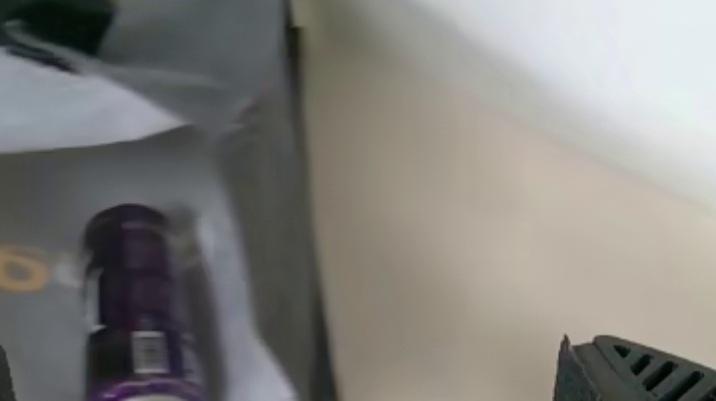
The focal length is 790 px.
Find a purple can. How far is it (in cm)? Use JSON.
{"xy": [144, 384], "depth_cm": 34.6}
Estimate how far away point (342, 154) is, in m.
0.524
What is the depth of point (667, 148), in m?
0.444
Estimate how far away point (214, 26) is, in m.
0.312
